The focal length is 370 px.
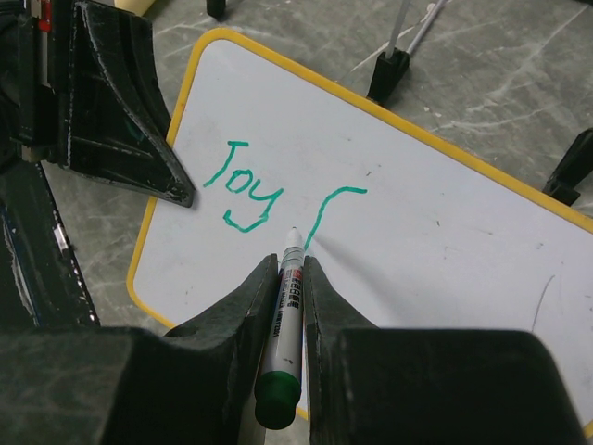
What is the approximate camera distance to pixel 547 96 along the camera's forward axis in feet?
0.895

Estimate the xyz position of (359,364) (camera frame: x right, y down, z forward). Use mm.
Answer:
(5, 13, 33)

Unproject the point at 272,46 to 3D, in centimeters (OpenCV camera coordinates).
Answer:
(-2.9, -16.5, 34.6)

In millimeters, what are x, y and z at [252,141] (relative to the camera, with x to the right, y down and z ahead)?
(-30, -47, 216)

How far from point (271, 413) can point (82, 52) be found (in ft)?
0.710

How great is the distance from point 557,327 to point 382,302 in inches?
3.65

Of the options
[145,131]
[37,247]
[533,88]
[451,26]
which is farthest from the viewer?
[37,247]

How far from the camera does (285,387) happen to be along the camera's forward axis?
81mm

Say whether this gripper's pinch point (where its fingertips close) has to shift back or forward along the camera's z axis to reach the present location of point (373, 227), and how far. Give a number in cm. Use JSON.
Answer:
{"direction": "forward", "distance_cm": 6.0}

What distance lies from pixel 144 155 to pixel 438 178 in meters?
0.173

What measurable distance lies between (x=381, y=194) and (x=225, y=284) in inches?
4.75

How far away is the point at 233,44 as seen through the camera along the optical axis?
0.204m

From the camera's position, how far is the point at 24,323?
375 mm

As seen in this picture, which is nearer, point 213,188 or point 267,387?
point 267,387

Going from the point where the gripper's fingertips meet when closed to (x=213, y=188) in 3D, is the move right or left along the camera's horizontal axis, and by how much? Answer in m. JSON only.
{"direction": "left", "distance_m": 0.052}

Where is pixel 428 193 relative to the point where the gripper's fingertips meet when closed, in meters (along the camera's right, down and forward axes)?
(0.073, -0.033, 0.046)

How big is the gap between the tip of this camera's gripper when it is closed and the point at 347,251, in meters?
0.075

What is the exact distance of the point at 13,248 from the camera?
1.292 ft

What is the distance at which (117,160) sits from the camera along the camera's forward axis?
22.5 cm

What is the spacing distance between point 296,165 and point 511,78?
19.7 centimetres

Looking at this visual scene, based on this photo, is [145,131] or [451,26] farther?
[451,26]

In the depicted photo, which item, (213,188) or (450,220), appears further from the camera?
(213,188)

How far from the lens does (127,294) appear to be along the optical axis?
351mm

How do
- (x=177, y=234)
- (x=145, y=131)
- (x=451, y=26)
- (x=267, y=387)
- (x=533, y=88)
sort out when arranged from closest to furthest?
(x=267, y=387), (x=145, y=131), (x=177, y=234), (x=533, y=88), (x=451, y=26)

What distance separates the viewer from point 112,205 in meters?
0.371

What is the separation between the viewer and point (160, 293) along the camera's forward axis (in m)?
0.265

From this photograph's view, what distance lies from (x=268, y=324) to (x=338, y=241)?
0.384ft
